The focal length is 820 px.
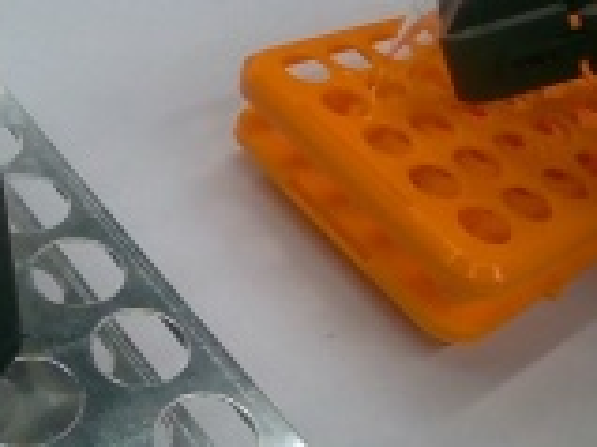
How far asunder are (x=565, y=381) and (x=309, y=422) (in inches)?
3.69

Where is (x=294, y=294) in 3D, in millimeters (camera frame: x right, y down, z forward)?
(-1, 24, 278)

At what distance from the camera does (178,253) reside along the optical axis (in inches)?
11.00

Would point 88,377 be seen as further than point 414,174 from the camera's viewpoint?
No

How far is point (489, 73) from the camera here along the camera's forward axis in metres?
0.253

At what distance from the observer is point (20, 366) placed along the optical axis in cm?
15.0

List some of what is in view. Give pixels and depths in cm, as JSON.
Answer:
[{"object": "metal rack", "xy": [95, 351], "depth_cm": 15.6}]

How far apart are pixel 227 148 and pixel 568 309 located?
0.479 ft

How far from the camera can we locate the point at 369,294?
0.286m

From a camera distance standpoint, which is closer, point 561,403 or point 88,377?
point 88,377

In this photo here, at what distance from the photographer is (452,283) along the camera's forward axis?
24.3cm

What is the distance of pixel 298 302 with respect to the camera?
0.904 ft

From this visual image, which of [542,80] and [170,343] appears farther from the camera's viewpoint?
[542,80]

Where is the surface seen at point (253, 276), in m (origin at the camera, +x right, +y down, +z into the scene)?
(-0.015, 0.018, 0.281)

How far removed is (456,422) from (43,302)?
142 mm

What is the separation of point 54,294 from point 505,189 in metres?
0.158

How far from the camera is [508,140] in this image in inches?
11.54

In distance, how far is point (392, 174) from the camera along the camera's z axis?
0.258m
